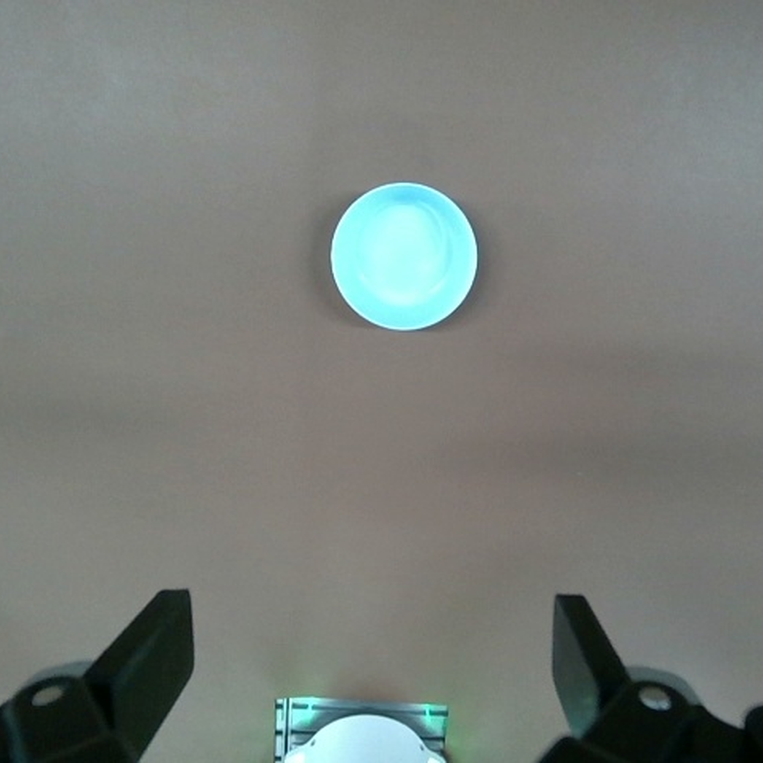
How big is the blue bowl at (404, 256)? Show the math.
Actual size ≈ 12.4 cm
Edges: (351, 204), (456, 309)
Size in the image = √((456 − 351)² + (309 − 204)²) = 148 px
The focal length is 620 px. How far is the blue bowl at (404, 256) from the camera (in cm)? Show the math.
Depth = focal length × actual size ÷ size in the image = 620 × 12.4 ÷ 148 = 51.9 cm
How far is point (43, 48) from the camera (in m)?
0.489
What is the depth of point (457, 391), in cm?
58.9
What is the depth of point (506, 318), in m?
0.570
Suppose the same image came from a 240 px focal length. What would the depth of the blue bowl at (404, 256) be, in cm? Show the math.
Depth = focal length × actual size ÷ size in the image = 240 × 12.4 ÷ 148 = 20.1 cm
